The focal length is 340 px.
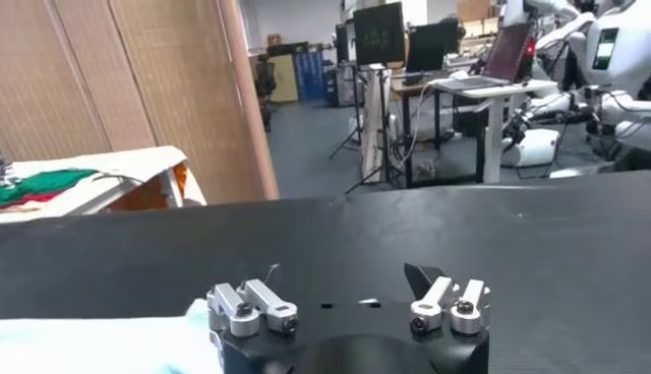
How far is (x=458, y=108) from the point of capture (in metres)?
3.670

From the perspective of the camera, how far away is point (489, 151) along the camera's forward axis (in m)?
1.619

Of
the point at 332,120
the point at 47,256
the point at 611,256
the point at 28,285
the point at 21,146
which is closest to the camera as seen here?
the point at 611,256

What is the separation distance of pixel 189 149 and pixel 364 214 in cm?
162.9

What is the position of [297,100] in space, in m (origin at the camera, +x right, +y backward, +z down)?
(-0.580, -6.402, -1.774)

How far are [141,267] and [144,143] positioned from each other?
1.643 meters

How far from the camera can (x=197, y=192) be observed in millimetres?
1349

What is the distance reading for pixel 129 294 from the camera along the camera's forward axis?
16.77 inches

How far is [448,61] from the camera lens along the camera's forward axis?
10.232ft

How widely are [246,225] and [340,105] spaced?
5723mm

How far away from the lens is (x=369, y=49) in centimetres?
207.7

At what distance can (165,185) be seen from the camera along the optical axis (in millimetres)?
1247

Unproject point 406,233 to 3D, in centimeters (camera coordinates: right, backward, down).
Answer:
(10.9, -46.6, 5.6)

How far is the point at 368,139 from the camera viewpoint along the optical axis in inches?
103.32

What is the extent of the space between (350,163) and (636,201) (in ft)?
9.434

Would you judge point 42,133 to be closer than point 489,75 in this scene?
No

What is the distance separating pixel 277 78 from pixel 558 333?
647.8 cm

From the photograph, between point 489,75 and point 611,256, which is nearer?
point 611,256

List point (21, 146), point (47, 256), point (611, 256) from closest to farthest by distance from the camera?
point (611, 256)
point (47, 256)
point (21, 146)

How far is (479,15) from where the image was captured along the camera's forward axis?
6127 millimetres

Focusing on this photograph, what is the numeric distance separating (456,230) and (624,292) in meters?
0.181

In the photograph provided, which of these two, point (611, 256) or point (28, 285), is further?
point (28, 285)

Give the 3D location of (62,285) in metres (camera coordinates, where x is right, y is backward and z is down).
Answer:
(-0.375, -0.468, 0.130)
